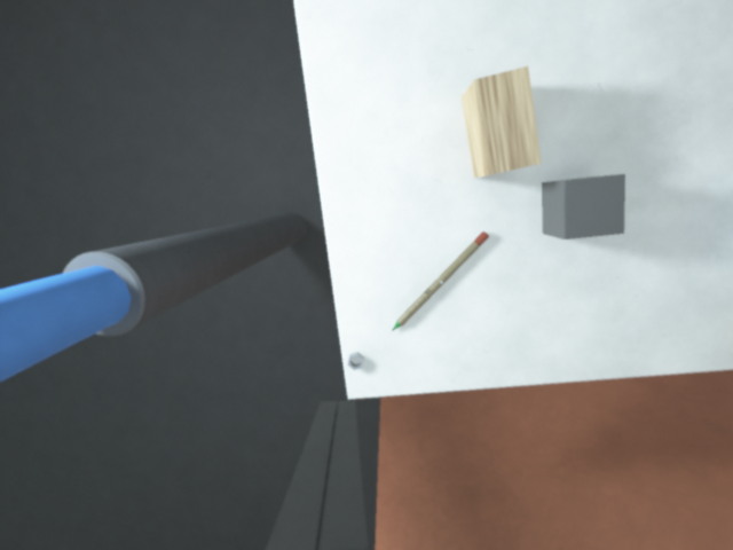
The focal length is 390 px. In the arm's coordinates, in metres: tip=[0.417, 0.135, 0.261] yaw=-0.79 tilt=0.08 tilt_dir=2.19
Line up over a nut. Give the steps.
Nut: pixel (353, 364)
Spot straight below the gripper: (368, 281)
Offset right in the picture ≈ -0.017 m
Offset up in the picture ≈ -0.089 m
Picture right, in the arm's axes = (cos(yaw), sin(yaw)) = (cos(-0.79), sin(-0.79)) = (0.704, -0.710)
Picture up, in the arm's axes = (-sin(yaw), cos(yaw)) = (0.710, 0.704)
Move = offset right × picture right + offset up × picture up = -0.017 × (0.704, -0.710) + (-0.089) × (0.710, 0.704) = (-0.075, -0.051) m
Goal = tip + move = (0.417, 0.135) + (-0.075, -0.051) = (0.342, 0.084) m
Length of the move = √((-0.075)² + (-0.051)²) = 0.091 m
Lined up before moving (within 0.02 m)? 0.091 ≥ 0.02, so no
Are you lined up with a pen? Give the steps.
Pen: pixel (441, 280)
Spot straight below the gripper: (368, 281)
Offset right in the picture ≈ 0.074 m
Offset up in the picture ≈ 0.003 m
Picture right, in the arm's axes = (cos(yaw), sin(yaw)) = (cos(-0.79), sin(-0.79)) = (0.704, -0.710)
Picture up, in the arm's axes = (-sin(yaw), cos(yaw)) = (0.710, 0.704)
Move = offset right × picture right + offset up × picture up = 0.074 × (0.704, -0.710) + 0.003 × (0.710, 0.704) = (0.054, -0.050) m
Goal = tip + move = (0.417, 0.135) + (0.054, -0.050) = (0.471, 0.085) m
Length of the move = √(0.054² + (-0.050)²) = 0.074 m
Lined up (within 0.02 m)? 0.074 ≥ 0.02, so no
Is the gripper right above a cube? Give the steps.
Cube: pixel (584, 206)
Spot straight below the gripper: (368, 281)
Offset right in the picture ≈ 0.184 m
Offset up in the picture ≈ 0.075 m
Picture right, in the arm's axes = (cos(yaw), sin(yaw)) = (cos(-0.79), sin(-0.79)) = (0.704, -0.710)
Picture up, in the arm's axes = (-sin(yaw), cos(yaw)) = (0.710, 0.704)
Move = offset right × picture right + offset up × picture up = 0.184 × (0.704, -0.710) + 0.075 × (0.710, 0.704) = (0.183, -0.078) m
Goal = tip + move = (0.417, 0.135) + (0.183, -0.078) = (0.600, 0.057) m
Length of the move = √(0.183² + (-0.078)²) = 0.199 m
Lined up (within 0.02 m)? 0.199 ≥ 0.02, so no
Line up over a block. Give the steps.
Block: pixel (501, 123)
Spot straight below the gripper: (368, 281)
Offset right in the picture ≈ 0.110 m
Offset up in the picture ≈ 0.141 m
Picture right, in the arm's axes = (cos(yaw), sin(yaw)) = (cos(-0.79), sin(-0.79)) = (0.704, -0.710)
Picture up, in the arm's axes = (-sin(yaw), cos(yaw)) = (0.710, 0.704)
Move = offset right × picture right + offset up × picture up = 0.110 × (0.704, -0.710) + 0.141 × (0.710, 0.704) = (0.178, 0.021) m
Goal = tip + move = (0.417, 0.135) + (0.178, 0.021) = (0.595, 0.156) m
Length of the move = √(0.178² + 0.021²) = 0.179 m
Lined up before moving (within 0.02 m)? 0.179 ≥ 0.02, so no
